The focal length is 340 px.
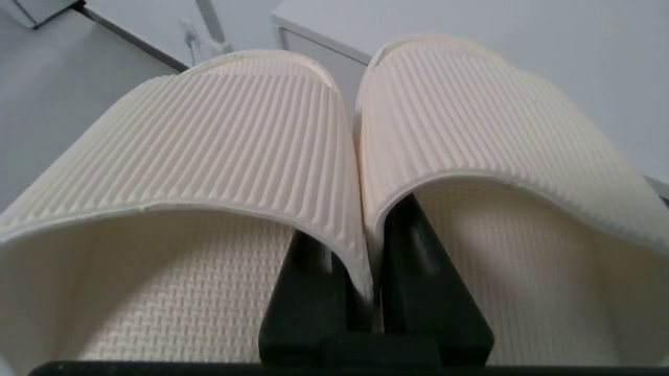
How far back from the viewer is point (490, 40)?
30.9 cm

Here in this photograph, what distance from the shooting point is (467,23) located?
0.326 m

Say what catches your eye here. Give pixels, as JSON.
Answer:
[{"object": "slippers", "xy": [261, 136]}]
